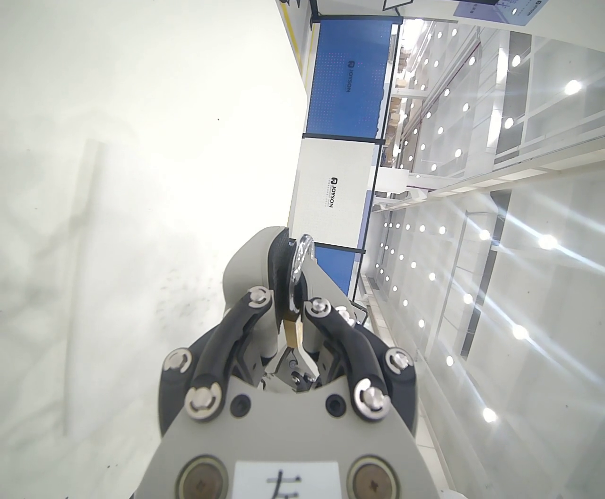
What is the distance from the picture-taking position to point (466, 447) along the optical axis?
10.972 feet

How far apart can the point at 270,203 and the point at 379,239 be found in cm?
638.4

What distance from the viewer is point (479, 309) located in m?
3.66

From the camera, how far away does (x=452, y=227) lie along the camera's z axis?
173.54 inches

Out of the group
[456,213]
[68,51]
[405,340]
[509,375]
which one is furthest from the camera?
[405,340]

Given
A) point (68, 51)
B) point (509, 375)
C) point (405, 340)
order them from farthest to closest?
point (405, 340)
point (509, 375)
point (68, 51)

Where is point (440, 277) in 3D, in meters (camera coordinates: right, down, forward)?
(3.040, 0.573, 4.599)

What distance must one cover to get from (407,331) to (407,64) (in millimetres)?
6403

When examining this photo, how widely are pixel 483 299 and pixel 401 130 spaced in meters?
4.46

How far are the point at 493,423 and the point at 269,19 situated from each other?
4942 mm

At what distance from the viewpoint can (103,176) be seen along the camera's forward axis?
0.13 m

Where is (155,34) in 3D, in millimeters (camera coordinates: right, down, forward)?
(-93, -145, 139)

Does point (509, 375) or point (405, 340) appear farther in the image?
point (405, 340)

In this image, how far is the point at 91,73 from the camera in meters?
0.11

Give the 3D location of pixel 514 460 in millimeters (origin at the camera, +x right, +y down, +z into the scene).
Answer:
(2932, 2803, 2560)

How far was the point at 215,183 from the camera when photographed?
0.25 meters

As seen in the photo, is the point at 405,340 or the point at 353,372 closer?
the point at 353,372

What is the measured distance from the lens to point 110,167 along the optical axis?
0.440 ft

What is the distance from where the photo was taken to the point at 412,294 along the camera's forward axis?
18.048 ft

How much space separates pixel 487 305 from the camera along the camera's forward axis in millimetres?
3454

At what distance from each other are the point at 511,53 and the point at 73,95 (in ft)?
17.58

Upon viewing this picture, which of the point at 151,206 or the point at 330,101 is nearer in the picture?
the point at 151,206

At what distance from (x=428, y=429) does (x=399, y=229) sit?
4.53m
